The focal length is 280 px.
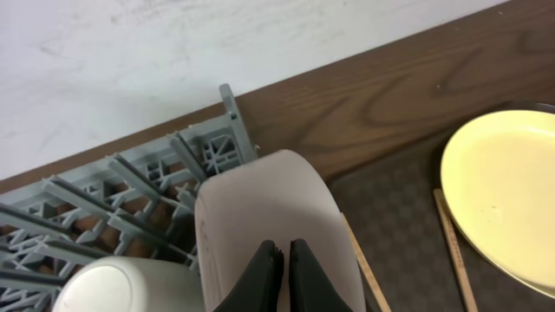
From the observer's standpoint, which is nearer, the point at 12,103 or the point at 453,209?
the point at 453,209

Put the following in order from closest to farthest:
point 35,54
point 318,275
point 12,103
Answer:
1. point 318,275
2. point 35,54
3. point 12,103

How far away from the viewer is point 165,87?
326 mm

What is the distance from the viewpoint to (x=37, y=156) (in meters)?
0.337

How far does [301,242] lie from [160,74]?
0.938 feet

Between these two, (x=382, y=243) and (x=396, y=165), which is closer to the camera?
(x=382, y=243)

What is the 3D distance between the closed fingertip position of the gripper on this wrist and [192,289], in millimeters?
146

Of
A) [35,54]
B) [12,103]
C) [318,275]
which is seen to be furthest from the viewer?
[12,103]

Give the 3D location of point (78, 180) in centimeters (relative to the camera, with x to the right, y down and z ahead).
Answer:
(-21.6, 2.6, 29.9)

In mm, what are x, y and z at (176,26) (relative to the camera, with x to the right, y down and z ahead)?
(-102, -128, 277)

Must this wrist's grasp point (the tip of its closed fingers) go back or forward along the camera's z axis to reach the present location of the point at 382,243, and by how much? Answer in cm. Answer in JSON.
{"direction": "forward", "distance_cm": 16.5}

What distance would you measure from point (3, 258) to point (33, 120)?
0.141 metres

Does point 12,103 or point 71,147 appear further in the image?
point 71,147

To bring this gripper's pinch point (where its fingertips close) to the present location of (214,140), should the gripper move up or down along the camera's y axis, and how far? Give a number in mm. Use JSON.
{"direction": "up", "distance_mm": 51}

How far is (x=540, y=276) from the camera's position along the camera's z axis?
0.759ft

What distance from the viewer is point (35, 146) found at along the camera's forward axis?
0.324 m

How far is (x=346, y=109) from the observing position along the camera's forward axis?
35.0cm

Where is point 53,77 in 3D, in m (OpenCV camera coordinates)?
(-0.221, -0.077, 0.272)

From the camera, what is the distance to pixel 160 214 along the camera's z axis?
0.291m

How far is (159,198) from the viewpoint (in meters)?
0.291

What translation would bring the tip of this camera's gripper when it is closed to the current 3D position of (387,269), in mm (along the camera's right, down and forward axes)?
(96, 66, 153)

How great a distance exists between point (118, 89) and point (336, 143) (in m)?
0.251

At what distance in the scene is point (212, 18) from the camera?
11.17 inches

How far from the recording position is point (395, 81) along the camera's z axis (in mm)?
365

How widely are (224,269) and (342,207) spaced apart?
0.593 ft

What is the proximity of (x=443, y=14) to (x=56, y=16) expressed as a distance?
0.457 metres

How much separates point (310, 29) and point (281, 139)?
0.448ft
